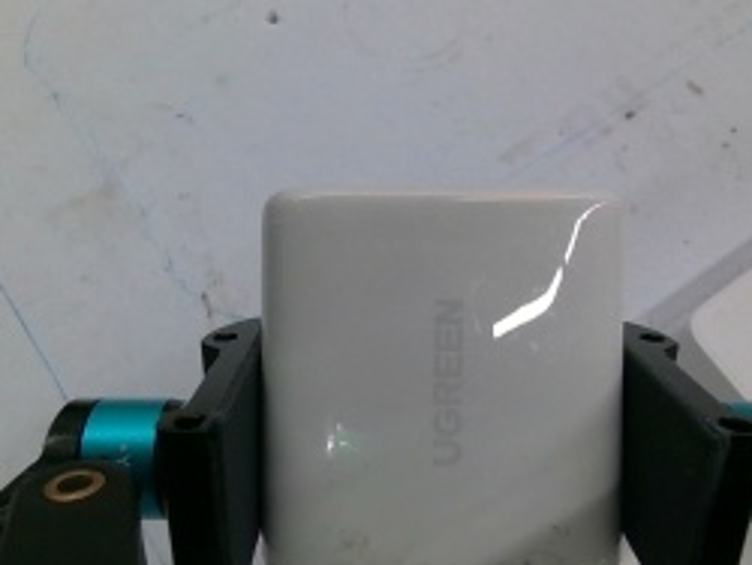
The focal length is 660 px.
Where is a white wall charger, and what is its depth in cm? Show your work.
Location: (440, 296)
Endpoints: (266, 384), (618, 384)
Apparent size = 618 - 266 = 352 px
Actual size: about 4.9 cm
Distance = focal length * actual size / apparent size = 660 * 4.9 / 352 = 9.2 cm
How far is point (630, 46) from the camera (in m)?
0.270
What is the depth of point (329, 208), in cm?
9.0
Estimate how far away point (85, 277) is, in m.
0.232
